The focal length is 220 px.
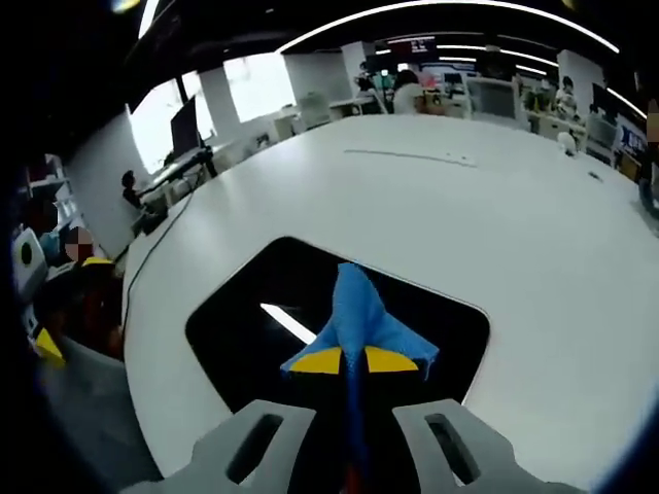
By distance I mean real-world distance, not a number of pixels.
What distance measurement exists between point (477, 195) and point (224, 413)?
351 millimetres

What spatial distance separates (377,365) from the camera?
84 millimetres

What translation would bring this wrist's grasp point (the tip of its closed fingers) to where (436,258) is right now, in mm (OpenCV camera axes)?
(70, -49, 51)

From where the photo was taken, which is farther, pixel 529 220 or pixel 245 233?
pixel 245 233

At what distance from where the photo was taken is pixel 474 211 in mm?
216

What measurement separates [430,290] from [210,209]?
0.443 metres

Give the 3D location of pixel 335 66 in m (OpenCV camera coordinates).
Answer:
(-0.233, -5.390, 4.601)

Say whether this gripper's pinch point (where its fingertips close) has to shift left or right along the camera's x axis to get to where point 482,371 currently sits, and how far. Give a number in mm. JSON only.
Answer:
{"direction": "right", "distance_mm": 75}

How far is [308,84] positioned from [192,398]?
631.6 cm

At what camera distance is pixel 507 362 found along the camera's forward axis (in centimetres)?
9.7

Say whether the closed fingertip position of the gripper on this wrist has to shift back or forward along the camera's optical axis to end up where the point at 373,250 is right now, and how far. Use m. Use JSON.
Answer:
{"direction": "forward", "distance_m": 0.075}

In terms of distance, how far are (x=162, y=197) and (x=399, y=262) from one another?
2.305 m

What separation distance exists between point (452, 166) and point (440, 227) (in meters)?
0.188

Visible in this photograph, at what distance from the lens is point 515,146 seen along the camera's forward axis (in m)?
0.386

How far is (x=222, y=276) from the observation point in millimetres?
220

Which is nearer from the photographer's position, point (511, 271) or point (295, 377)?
point (295, 377)

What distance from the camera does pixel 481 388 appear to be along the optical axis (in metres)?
0.092

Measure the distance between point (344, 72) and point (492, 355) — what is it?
23.565 feet

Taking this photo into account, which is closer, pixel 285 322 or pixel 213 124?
pixel 285 322

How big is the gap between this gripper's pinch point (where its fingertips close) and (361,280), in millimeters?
39

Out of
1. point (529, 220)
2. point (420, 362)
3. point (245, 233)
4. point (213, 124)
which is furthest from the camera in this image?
point (213, 124)

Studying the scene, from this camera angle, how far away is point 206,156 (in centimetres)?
73.4

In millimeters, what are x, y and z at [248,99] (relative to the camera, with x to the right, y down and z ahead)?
(-2174, -3517, 3746)

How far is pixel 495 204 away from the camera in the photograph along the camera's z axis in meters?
0.220

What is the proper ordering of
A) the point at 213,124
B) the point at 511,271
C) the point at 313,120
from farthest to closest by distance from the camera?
the point at 213,124
the point at 313,120
the point at 511,271

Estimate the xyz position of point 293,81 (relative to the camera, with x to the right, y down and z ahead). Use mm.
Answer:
(-1253, -4339, 4187)

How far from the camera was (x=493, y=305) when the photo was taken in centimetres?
13.1
